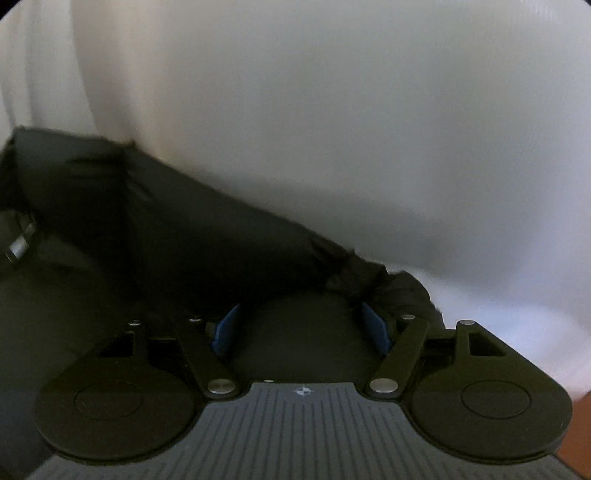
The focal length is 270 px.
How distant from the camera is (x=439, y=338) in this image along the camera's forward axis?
76 mm

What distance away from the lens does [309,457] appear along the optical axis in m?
0.04

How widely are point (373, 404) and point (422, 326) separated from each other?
0.04 meters

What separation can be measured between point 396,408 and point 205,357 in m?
0.05

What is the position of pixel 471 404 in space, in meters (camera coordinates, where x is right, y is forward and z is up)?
(0.040, 0.045, -0.037)

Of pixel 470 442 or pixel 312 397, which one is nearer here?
pixel 470 442

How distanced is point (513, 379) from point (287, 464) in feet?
0.19

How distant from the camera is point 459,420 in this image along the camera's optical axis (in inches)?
1.66

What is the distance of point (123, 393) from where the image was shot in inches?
1.90

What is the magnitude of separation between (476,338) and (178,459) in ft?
0.29

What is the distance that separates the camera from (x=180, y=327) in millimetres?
83

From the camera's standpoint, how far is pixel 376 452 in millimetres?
39

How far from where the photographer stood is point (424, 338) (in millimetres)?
76

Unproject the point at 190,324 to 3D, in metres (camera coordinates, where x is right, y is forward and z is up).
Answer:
(-0.037, 0.085, -0.027)

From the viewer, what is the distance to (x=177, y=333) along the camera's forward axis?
0.08 metres

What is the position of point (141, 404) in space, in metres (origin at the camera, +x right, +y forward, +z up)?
(-0.036, 0.047, -0.036)

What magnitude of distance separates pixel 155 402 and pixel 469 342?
93mm

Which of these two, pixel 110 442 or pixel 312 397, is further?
pixel 312 397

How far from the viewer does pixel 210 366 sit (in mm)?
66
